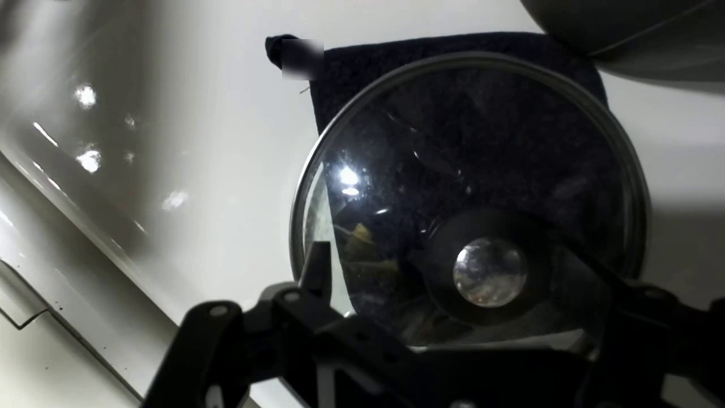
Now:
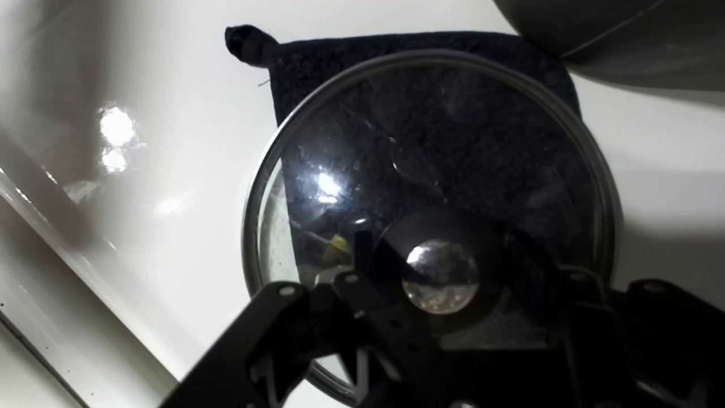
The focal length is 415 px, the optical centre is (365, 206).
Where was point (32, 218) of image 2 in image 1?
[84, 226]
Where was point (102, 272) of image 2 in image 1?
[152, 274]
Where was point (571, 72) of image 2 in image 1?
[599, 69]
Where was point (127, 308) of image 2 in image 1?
[178, 308]
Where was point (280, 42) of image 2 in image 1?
[318, 50]
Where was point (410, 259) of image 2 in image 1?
[461, 257]
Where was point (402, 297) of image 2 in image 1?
[452, 293]
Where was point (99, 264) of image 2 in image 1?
[150, 267]
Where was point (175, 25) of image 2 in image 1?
[214, 35]
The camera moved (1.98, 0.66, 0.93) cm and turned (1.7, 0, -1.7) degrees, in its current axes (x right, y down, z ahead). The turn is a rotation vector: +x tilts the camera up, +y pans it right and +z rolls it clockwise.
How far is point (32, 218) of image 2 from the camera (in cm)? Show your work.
Match in image 1: (84, 226)
Lens distortion: small
Corrected for the turn = (84, 226) rotated by (-1.7, 0, 1.7) degrees = (83, 230)
Shift in x = 83 - 32 = 51 px
Pixels from centre = 83 - 365 = -282 px
Depth = (focal length × move right - pixels from centre × move ahead) / shift = (415 × 1.98 - (-282) × 0.93) / 51 = (821.7 - (-262.26)) / 51 = 1083.96 / 51 = 21.3 cm
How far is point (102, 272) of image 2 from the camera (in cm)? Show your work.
Match in image 1: (152, 274)
Lens distortion: small
Corrected for the turn = (152, 274) rotated by (-1.7, 0, 1.7) degrees = (149, 280)
Shift in x = 149 - 102 = 47 px
Pixels from centre = 149 - 365 = -216 px
Depth = (focal length × move right - pixels from centre × move ahead) / shift = (415 × 1.98 - (-216) × 0.93) / 47 = (821.7 - (-200.88)) / 47 = 1022.58 / 47 = 21.8 cm
